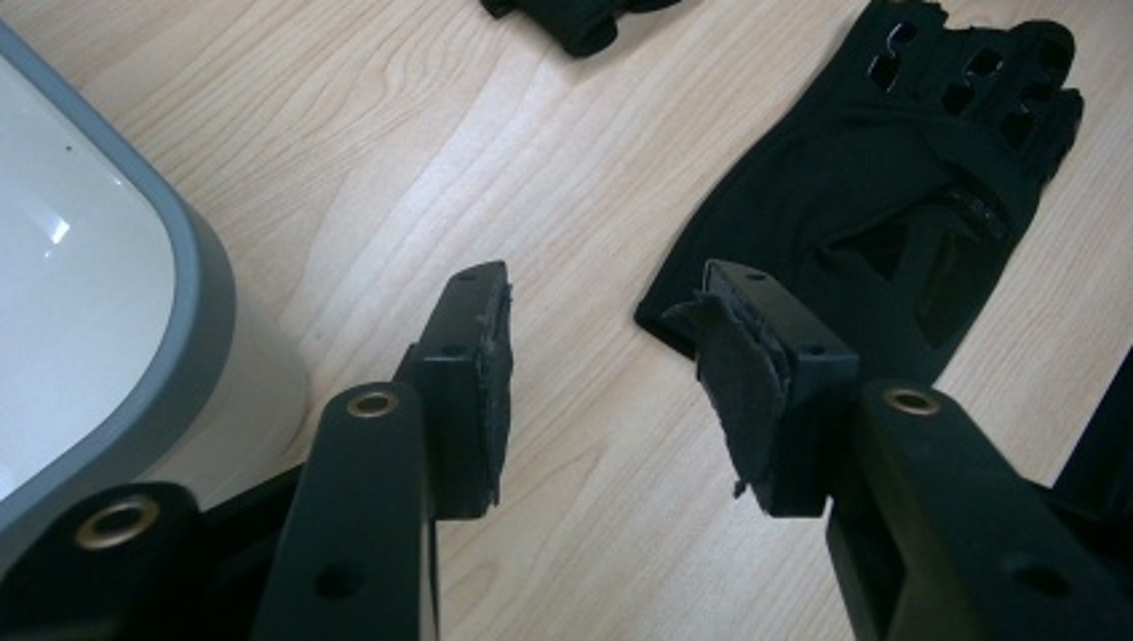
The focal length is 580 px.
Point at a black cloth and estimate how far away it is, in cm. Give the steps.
Location: (875, 204)
Edge pixels: (772, 129), (1001, 266)
Apparent size = √((1001 - 772)² + (266 - 129)²) = 267 px
Real size ≈ 9.6 cm
Distance = focal length × real size / apparent size = 580 × 9.6 / 267 = 20.9 cm
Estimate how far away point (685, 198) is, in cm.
22.1
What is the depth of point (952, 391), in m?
0.206
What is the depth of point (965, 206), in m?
0.210
